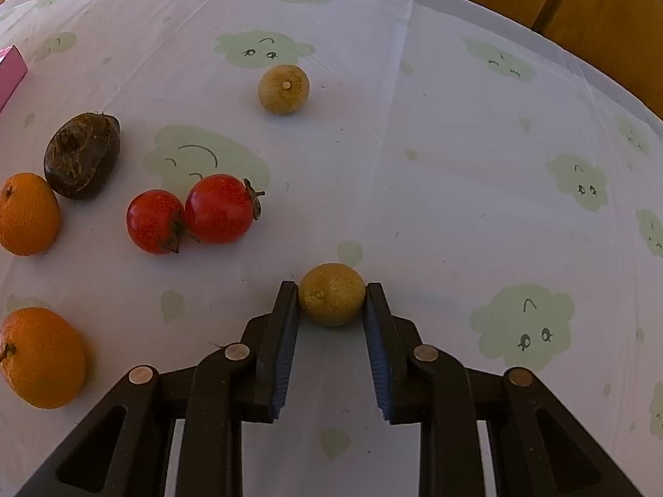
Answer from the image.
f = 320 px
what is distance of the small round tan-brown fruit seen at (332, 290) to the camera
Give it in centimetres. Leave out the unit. 10.9
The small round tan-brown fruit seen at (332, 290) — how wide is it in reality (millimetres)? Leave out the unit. 23
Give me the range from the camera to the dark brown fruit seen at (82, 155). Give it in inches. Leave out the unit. 4.5
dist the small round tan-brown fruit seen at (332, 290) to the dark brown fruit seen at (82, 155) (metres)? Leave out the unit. 0.128
